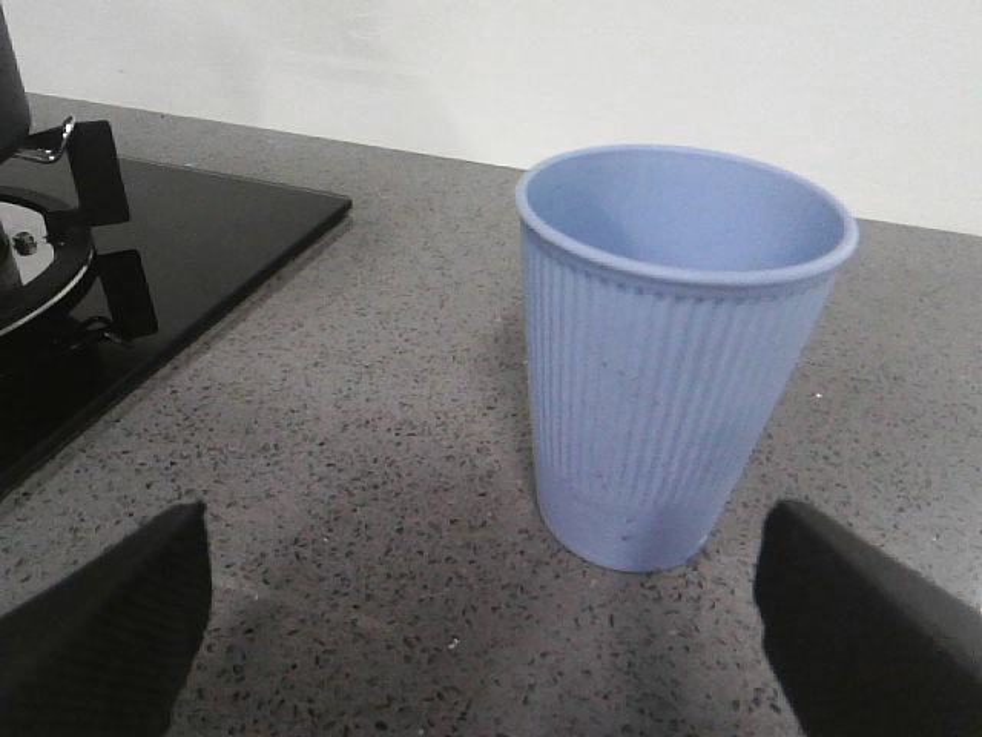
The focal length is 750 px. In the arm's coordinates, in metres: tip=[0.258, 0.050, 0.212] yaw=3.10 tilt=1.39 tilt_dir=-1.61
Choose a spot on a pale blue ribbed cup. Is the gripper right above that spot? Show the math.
Pale blue ribbed cup: at (748, 238)
Spot straight below the gripper: below the picture
Error right in the picture: about 0.070 m
Error up in the picture: about 0.111 m
Picture right, in the arm's axes = (cos(yaw), sin(yaw)) = (cos(3.10), sin(3.10)) = (-0.999, 0.042)
Picture up, in the arm's axes = (-sin(yaw), cos(yaw)) = (-0.042, -0.999)
Move = error right * picture right + error up * picture up = 0.070 * (-0.999, 0.042) + 0.111 * (-0.042, -0.999) = (-0.075, -0.108) m
Target = tip + move = (0.258, 0.050) + (-0.075, -0.108) = (0.183, -0.058) m
Distance to move = sqrt((-0.075)^2 + (-0.108)^2) = 0.131 m
Lined up (within 0.02 m)? 0.131 >= 0.02, so no
